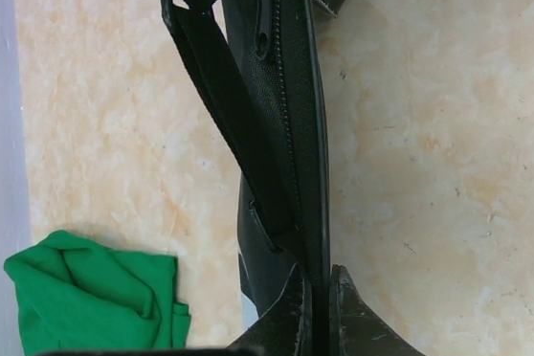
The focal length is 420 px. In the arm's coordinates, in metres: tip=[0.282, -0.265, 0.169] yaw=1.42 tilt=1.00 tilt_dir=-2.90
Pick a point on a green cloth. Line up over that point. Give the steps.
Green cloth: at (93, 289)
Going straight down, the gripper lands at: (439, 258)
Gap right in the picture ≈ -0.325 m
Gap up in the picture ≈ -0.039 m
Picture right, in the arm's axes = (cos(yaw), sin(yaw)) = (cos(1.42), sin(1.42)) = (0.150, 0.989)
Picture up, in the arm's axes = (-sin(yaw), cos(yaw)) = (-0.989, 0.150)
Move = gap right × picture right + gap up × picture up = -0.325 × (0.150, 0.989) + (-0.039) × (-0.989, 0.150) = (-0.010, -0.327) m
Goal = tip + move = (0.282, -0.265) + (-0.010, -0.327) = (0.272, -0.592) m
Length of the move = √((-0.010)² + (-0.327)²) = 0.327 m
Lined up before the move (within 0.02 m)? 0.327 ≥ 0.02, so no
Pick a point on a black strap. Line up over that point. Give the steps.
Black strap: at (191, 24)
Going straight down, the gripper lands at: (439, 258)
Gap right in the picture ≈ -0.018 m
Gap up in the picture ≈ 0.076 m
Picture right, in the arm's axes = (cos(yaw), sin(yaw)) = (cos(1.42), sin(1.42)) = (0.150, 0.989)
Picture up, in the arm's axes = (-sin(yaw), cos(yaw)) = (-0.989, 0.150)
Move = gap right × picture right + gap up × picture up = -0.018 × (0.150, 0.989) + 0.076 × (-0.989, 0.150) = (-0.078, -0.006) m
Goal = tip + move = (0.282, -0.265) + (-0.078, -0.006) = (0.204, -0.271) m
Length of the move = √((-0.078)² + (-0.006)²) = 0.078 m
Lined up before the move (within 0.02 m)? 0.078 ≥ 0.02, so no
